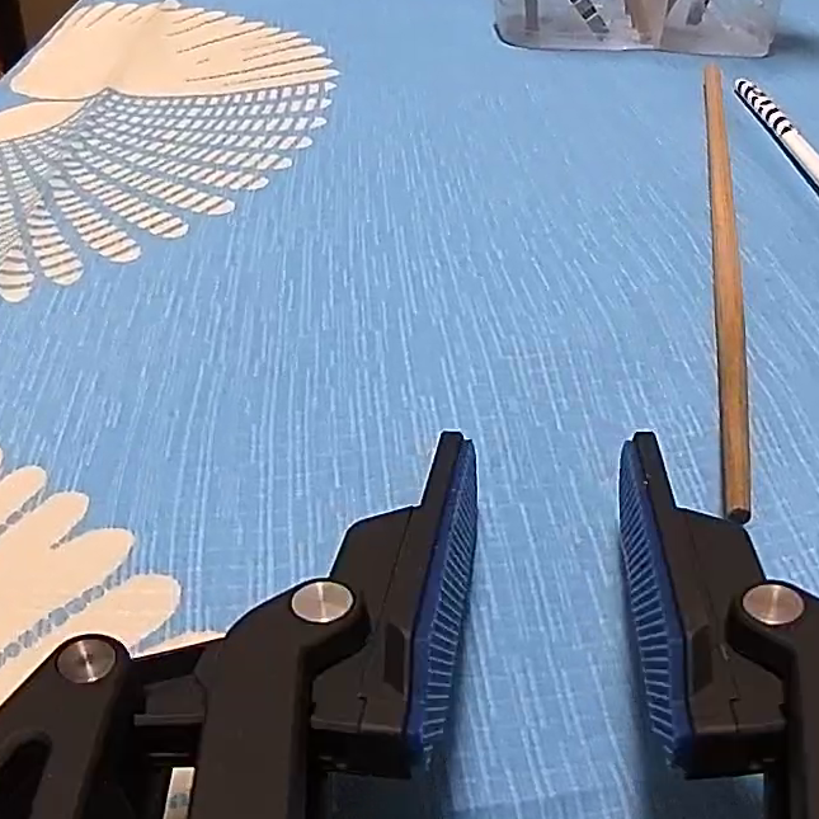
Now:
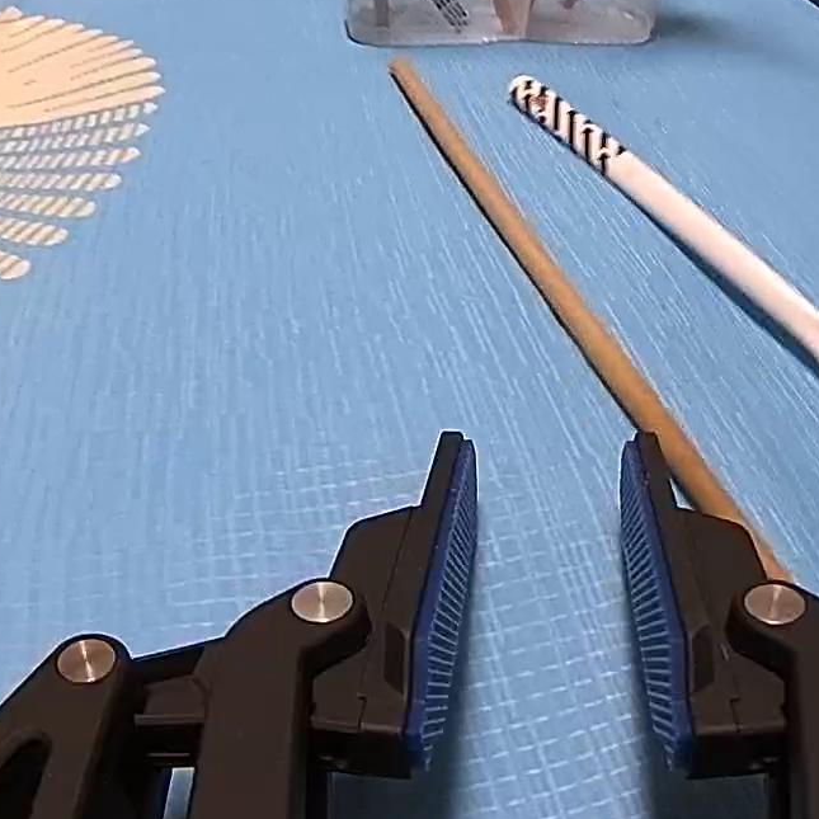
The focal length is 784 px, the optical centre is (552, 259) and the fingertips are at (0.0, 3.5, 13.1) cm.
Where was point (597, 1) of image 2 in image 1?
[722, 18]
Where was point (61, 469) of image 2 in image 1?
[297, 362]
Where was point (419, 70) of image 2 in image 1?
[571, 68]
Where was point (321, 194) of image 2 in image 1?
[504, 156]
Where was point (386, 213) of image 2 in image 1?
[566, 173]
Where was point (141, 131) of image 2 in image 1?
[324, 104]
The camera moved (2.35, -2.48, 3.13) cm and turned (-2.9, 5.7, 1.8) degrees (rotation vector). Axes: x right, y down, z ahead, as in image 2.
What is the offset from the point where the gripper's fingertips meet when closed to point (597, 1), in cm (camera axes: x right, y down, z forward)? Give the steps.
In image 1: (722, 18)
Lens distortion: too large to triangulate
Depth ≈ 33.1 cm
Right of the camera ≈ 2.0 cm
Down from the camera ≈ -11.3 cm
From the fingertips = (right, down, depth) - fingertips = (2.0, -11.3, 33.1) - (0.0, 3.5, 13.1) = (2.0, -14.8, 20.0) cm
If I closed now, would that point be between the fingertips? no
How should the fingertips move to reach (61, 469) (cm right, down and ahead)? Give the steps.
In image 1: (297, 362)
Lens distortion: too large to triangulate
Depth ≈ 12.9 cm
Right of the camera ≈ -9.7 cm
Down from the camera ≈ 4.2 cm
From the fingertips = (right, down, depth) - fingertips = (-9.7, 4.2, 12.9) - (0.0, 3.5, 13.1) = (-9.7, 0.7, -0.2) cm
If I closed now, would that point be between the fingertips? no
